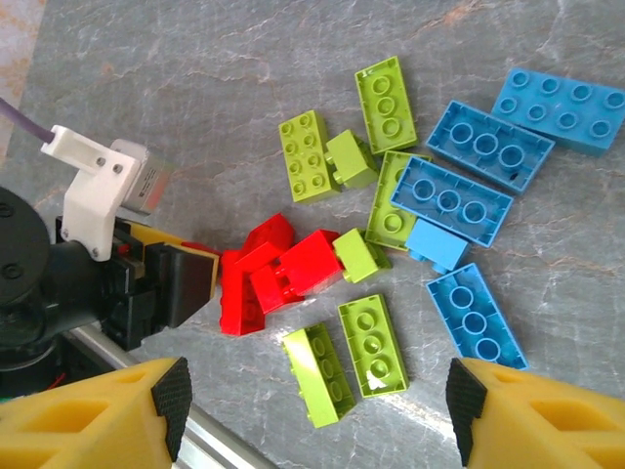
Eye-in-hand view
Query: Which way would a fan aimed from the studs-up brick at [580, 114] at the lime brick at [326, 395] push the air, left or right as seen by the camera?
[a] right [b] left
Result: b
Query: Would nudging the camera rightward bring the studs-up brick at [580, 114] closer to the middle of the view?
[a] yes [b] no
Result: a
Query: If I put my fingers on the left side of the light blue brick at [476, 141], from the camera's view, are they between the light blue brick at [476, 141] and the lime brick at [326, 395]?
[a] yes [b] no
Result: a
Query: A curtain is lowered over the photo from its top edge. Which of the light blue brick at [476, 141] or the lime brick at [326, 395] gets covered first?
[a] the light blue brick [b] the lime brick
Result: a
